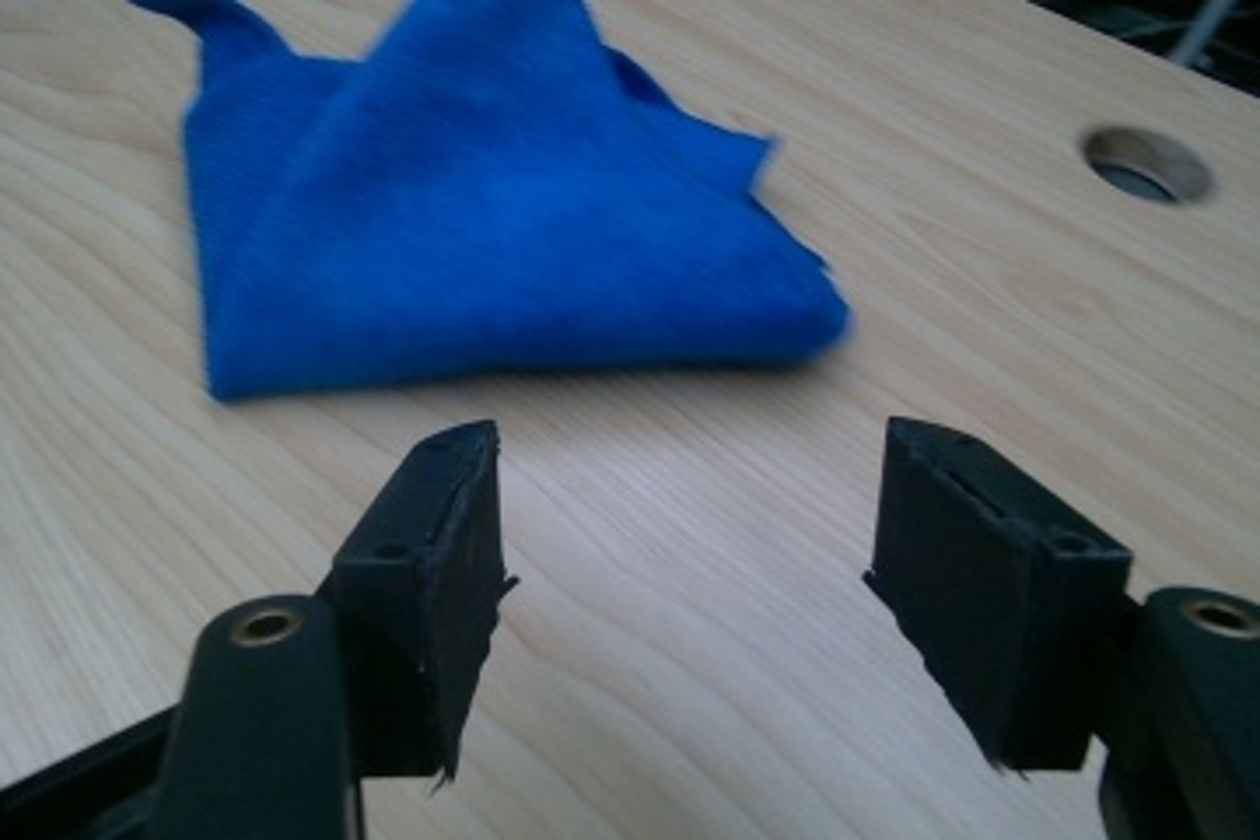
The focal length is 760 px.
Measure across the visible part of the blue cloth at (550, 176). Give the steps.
Actual size ≈ 17.3 cm
Edge pixels: (189, 199), (761, 163)
Apparent size = sqrt((761 - 189)^2 + (199 - 163)^2) = 573 px
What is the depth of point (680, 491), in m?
0.19
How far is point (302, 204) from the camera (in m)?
0.19
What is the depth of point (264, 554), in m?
0.17
